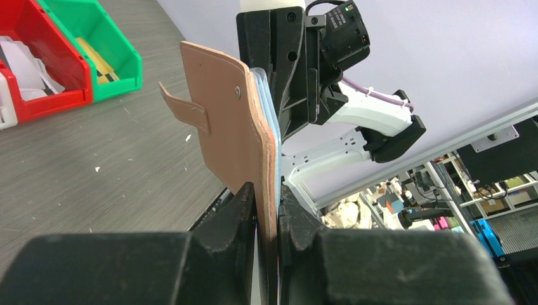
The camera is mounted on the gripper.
The Euclidean distance from the gripper fingertips to the brown cover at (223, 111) is 5.0cm.
